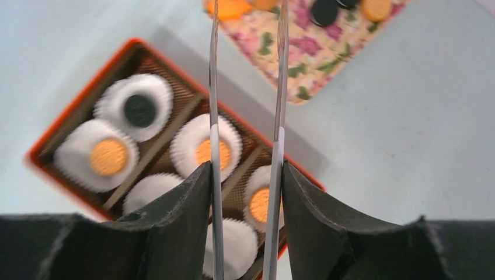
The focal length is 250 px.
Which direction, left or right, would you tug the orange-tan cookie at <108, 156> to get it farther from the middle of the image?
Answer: left
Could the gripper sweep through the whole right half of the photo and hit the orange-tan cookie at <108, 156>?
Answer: no
